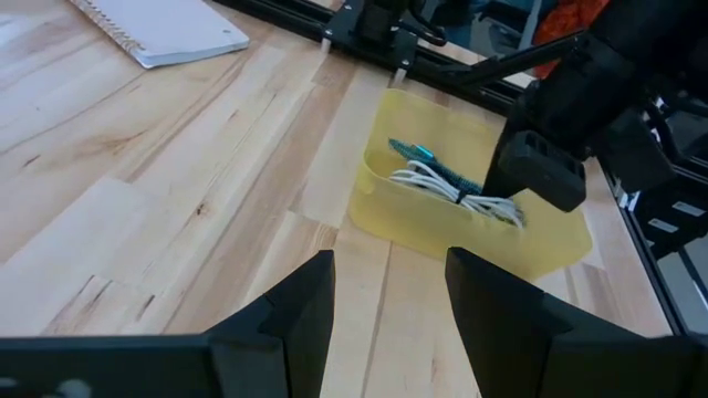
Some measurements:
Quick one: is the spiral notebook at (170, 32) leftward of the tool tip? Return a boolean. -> True
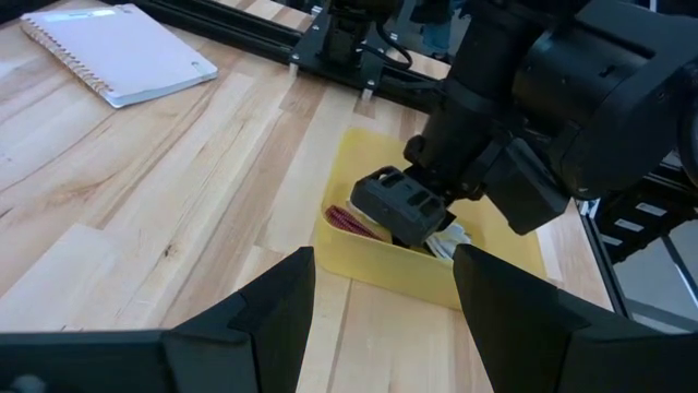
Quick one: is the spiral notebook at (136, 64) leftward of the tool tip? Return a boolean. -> True
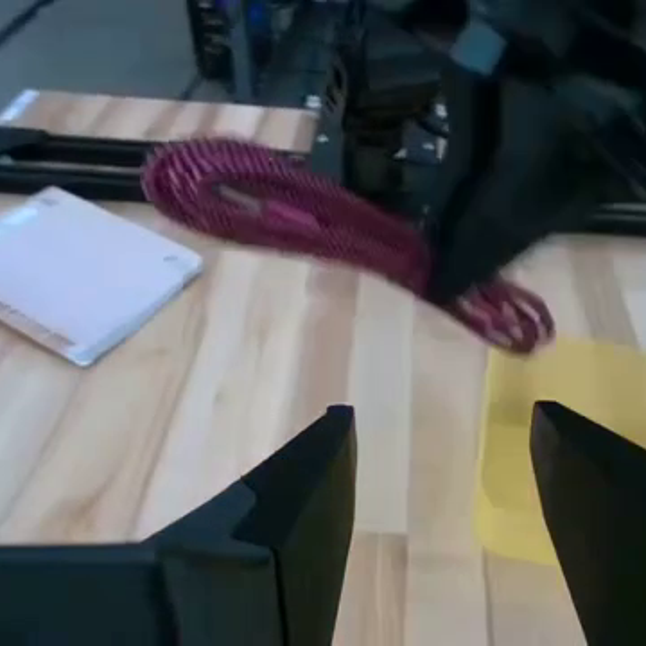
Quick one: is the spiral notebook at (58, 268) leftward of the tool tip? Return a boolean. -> True
